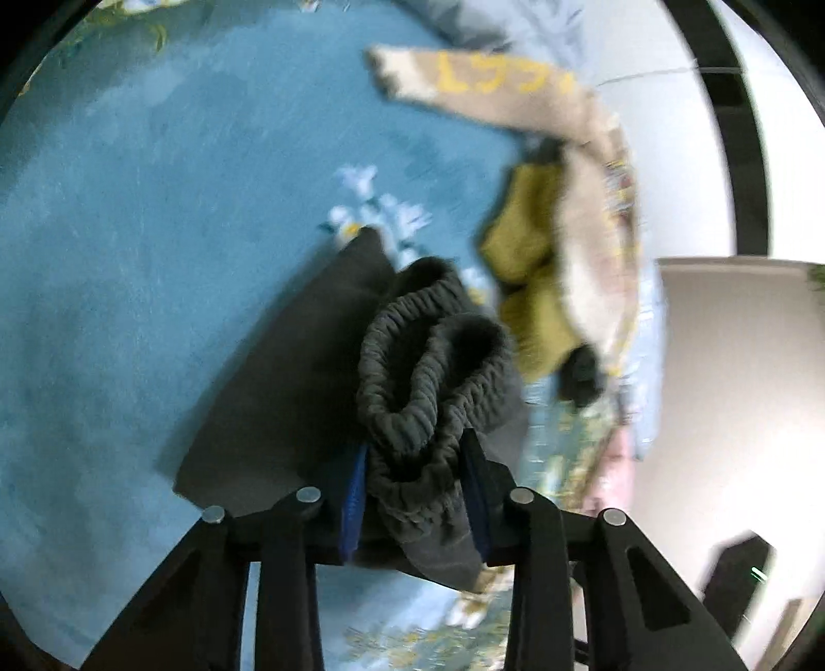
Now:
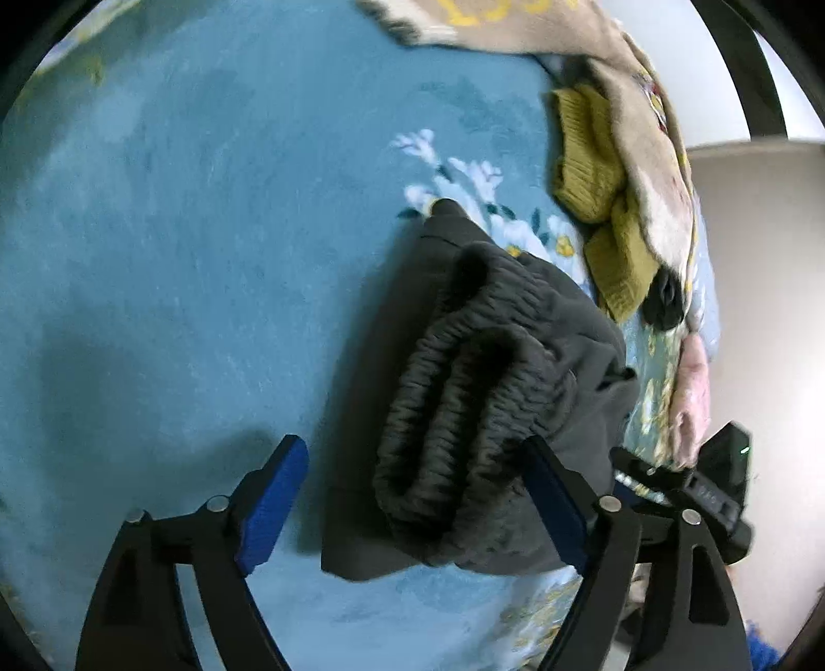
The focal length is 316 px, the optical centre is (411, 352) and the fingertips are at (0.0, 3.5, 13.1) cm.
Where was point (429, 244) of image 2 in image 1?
[345, 258]
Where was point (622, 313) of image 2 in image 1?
[525, 371]
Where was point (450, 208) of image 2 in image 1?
[375, 234]
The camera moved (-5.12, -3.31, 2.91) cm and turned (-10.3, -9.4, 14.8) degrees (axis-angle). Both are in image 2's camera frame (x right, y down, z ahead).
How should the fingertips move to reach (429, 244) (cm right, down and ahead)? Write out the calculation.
In image 1: (345, 258)
Lens distortion: too large to triangulate
Estimated depth ≈ 16.0 cm
Right of the camera ≈ 0.9 cm
Down from the camera ≈ -5.7 cm
Offset = (right, down, depth) - fingertips = (0.9, -5.7, 16.0) - (0.0, 3.5, 13.1) = (0.9, -9.2, 2.9) cm
Is that point where the fingertips would close? no
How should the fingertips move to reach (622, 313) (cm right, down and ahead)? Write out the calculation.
In image 1: (525, 371)
Lens distortion: too large to triangulate
Estimated depth ≈ 27.0 cm
Right of the camera ≈ 21.6 cm
Down from the camera ≈ -4.0 cm
Offset = (right, down, depth) - fingertips = (21.6, -4.0, 27.0) - (0.0, 3.5, 13.1) = (21.6, -7.5, 13.9) cm
Is that point where the fingertips would close? no
